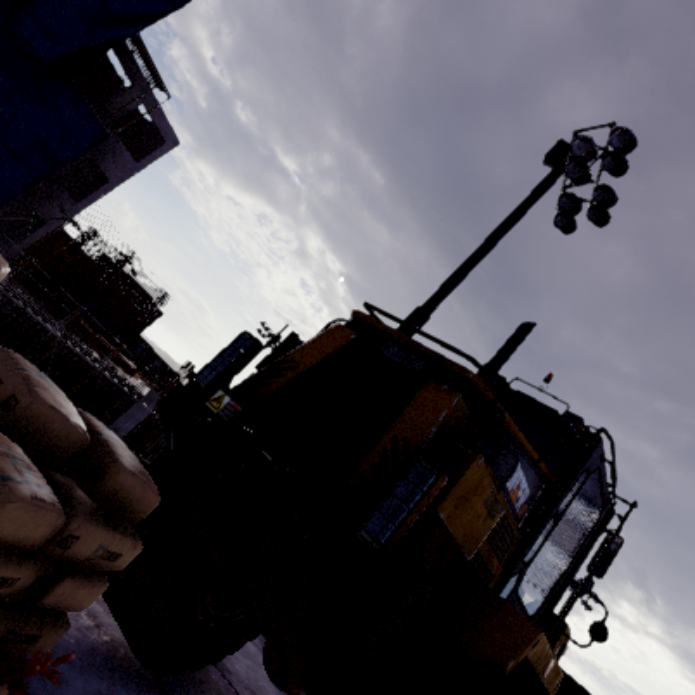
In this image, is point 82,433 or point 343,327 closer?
point 82,433

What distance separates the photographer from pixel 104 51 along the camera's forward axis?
26.7 meters

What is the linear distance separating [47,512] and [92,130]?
103 feet

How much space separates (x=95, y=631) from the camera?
4.96 metres

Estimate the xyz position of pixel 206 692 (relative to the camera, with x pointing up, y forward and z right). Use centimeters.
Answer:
(-318, 573, -124)

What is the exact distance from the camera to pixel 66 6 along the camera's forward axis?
80.4 ft

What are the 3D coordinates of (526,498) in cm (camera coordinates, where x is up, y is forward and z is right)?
(-136, 504, 168)

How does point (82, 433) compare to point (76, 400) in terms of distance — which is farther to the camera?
point (76, 400)

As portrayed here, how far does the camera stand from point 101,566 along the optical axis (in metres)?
2.73

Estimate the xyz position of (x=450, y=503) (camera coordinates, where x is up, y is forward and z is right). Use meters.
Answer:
(-0.89, 3.26, 0.63)

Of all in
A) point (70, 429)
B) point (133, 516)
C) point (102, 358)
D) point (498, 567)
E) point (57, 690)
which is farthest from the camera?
point (102, 358)

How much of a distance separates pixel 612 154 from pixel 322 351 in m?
9.64

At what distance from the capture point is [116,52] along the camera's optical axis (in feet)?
95.4

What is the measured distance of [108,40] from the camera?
26.7m

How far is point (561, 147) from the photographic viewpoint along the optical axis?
11778 mm

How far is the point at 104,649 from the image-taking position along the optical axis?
15.9 feet

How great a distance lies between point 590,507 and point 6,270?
6450 millimetres

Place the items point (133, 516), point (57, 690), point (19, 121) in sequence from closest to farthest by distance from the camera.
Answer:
point (133, 516) → point (57, 690) → point (19, 121)

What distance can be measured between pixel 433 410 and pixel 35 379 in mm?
2094

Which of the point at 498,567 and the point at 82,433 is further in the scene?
the point at 498,567

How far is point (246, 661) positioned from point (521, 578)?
13.3 feet

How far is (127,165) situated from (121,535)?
1370 inches

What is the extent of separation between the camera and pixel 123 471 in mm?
2685
